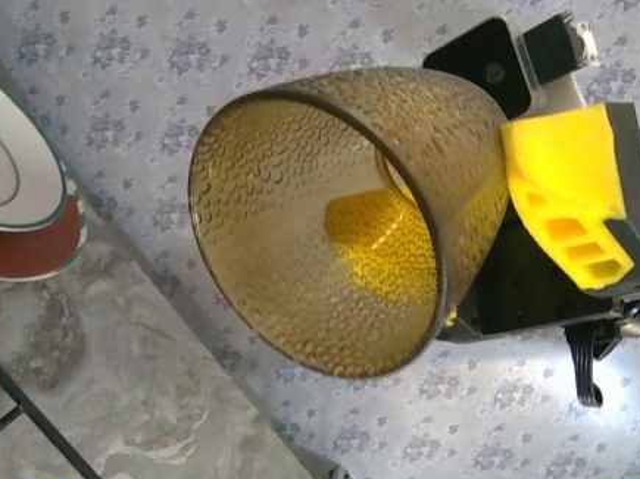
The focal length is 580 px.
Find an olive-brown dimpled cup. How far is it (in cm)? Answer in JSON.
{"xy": [349, 188], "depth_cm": 18.5}
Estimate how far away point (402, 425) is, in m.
0.70
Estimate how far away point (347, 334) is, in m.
0.16
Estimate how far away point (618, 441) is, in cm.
67.6
